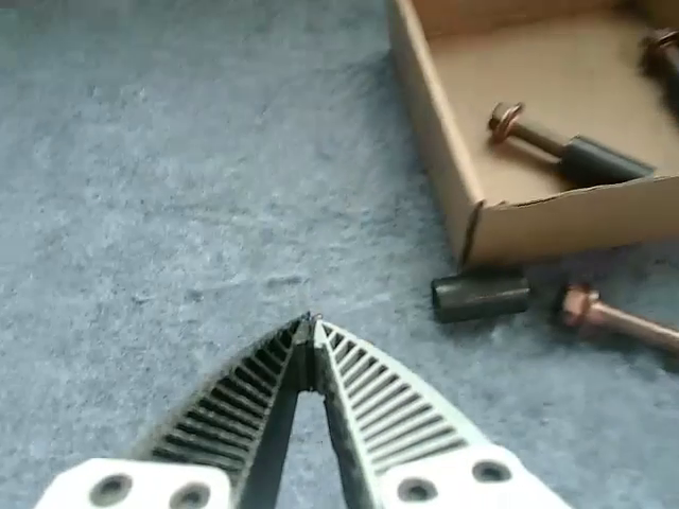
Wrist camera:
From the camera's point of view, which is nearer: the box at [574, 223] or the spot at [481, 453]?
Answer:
the spot at [481, 453]
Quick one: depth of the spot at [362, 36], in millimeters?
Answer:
287 millimeters
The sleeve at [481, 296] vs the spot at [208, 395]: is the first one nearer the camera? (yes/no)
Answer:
no
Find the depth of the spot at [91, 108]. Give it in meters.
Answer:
0.285 meters
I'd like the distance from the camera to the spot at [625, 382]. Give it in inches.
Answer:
6.8 inches
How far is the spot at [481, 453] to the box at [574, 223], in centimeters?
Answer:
12.7 centimeters
